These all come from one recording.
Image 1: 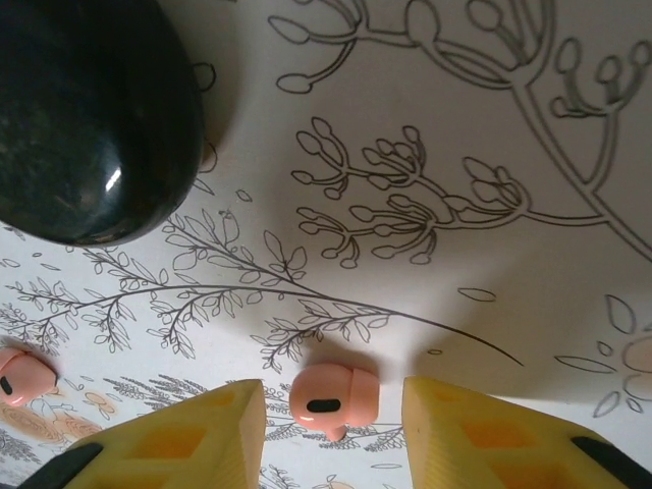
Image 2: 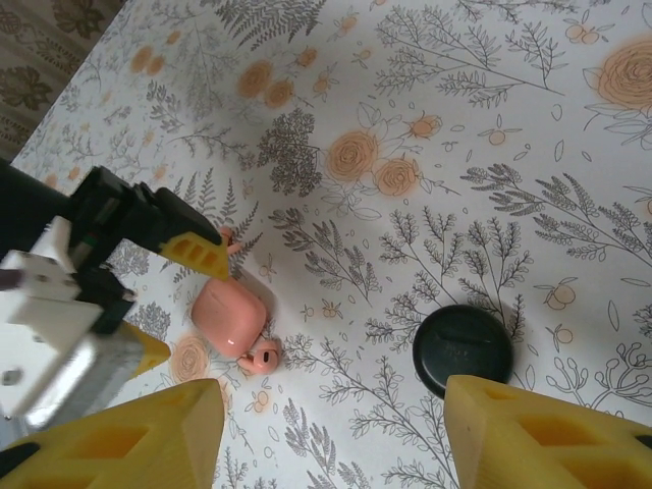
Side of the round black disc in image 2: right.
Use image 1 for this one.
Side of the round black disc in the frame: left.
